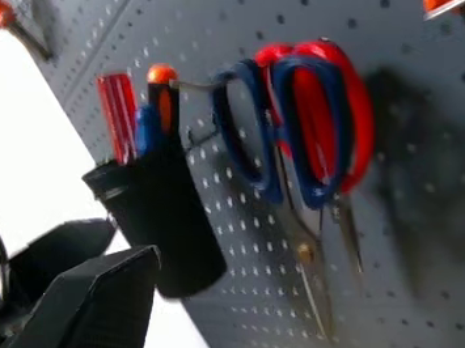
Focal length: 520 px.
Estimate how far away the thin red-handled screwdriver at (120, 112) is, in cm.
36.5
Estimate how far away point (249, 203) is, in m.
0.425
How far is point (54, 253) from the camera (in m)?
0.252
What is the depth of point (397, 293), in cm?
35.5
